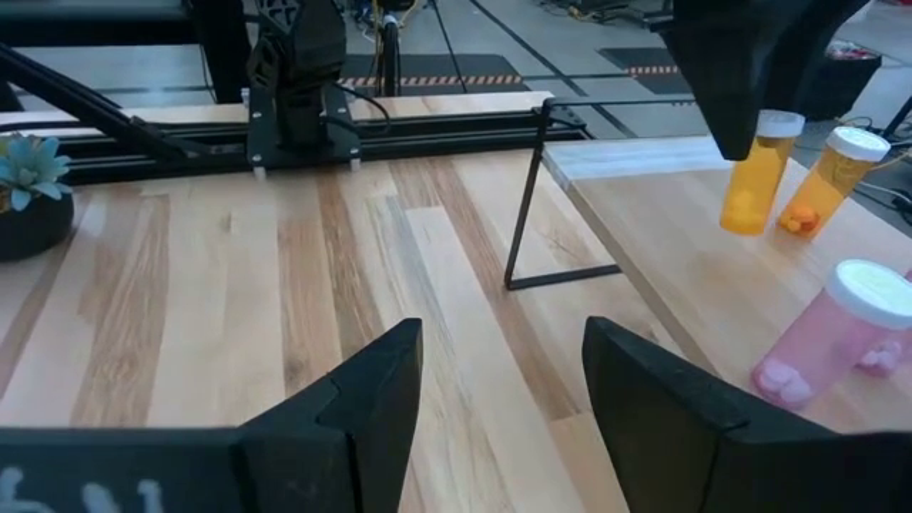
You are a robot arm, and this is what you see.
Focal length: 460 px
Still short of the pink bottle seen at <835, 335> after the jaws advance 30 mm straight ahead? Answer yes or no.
yes

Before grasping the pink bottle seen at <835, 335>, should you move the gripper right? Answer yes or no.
yes

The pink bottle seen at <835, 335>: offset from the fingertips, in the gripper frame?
right 121 mm, down 26 mm, forward 46 mm

